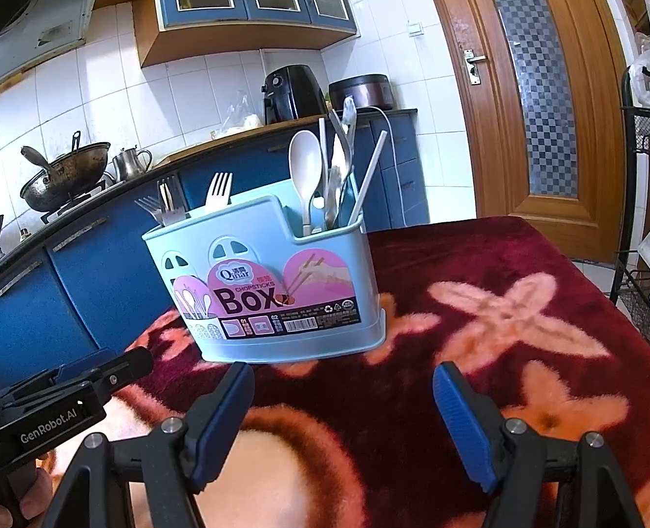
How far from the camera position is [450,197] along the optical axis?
1.506 meters

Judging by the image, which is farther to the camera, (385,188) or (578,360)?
(385,188)

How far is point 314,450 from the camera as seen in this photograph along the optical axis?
0.505 ft

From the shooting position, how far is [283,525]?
0.110 metres

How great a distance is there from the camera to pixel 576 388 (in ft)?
0.412

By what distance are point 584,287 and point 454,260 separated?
15.9 cm

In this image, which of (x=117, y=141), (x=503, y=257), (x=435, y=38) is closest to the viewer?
(x=503, y=257)

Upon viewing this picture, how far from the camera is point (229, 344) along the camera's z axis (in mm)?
262

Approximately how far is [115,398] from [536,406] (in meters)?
0.365

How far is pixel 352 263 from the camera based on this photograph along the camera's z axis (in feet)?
0.701

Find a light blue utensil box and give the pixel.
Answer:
[273, 286]

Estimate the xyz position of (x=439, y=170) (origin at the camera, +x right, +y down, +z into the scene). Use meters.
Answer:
(0.606, -0.516, 1.479)

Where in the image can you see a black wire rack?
[641, 302]

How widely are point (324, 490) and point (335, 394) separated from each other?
7.5 centimetres

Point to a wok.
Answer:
(68,174)

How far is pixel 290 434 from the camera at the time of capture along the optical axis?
16.9 cm

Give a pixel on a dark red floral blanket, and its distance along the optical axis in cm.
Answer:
[513,340], 19.3 cm

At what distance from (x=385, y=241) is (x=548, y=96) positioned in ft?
4.009

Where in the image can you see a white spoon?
(305,164)

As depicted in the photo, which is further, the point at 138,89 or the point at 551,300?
the point at 138,89

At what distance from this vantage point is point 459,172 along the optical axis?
4.601 feet

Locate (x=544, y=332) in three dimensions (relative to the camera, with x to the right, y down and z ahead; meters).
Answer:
(0.174, 0.052, 0.187)
